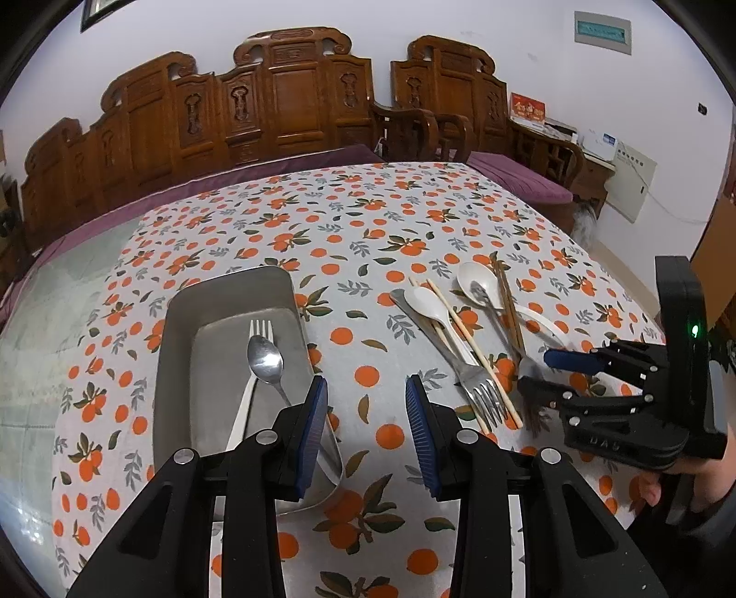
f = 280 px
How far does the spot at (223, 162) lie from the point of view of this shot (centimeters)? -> Roughly 98.7 cm
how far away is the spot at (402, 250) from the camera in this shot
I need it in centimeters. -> Roughly 36.5 cm
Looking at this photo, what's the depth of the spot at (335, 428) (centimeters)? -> Roughly 20.4 cm
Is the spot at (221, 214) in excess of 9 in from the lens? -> Yes
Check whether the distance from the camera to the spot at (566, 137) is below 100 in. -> Yes
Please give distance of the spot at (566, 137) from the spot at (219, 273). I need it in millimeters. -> Roughly 1926 mm
